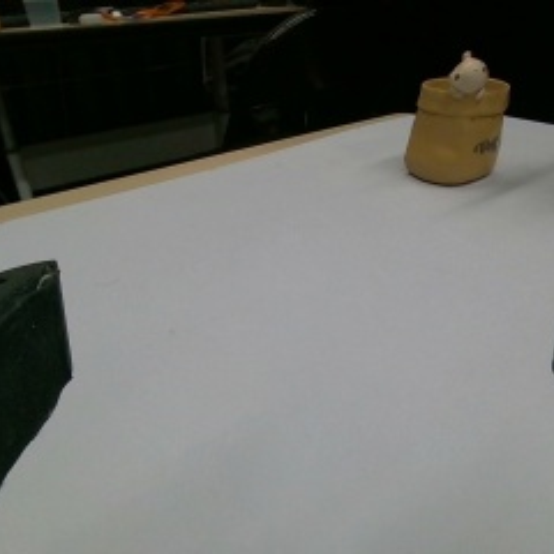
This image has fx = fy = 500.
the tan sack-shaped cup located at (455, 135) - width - 7 centimeters
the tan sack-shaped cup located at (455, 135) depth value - 42 centimeters
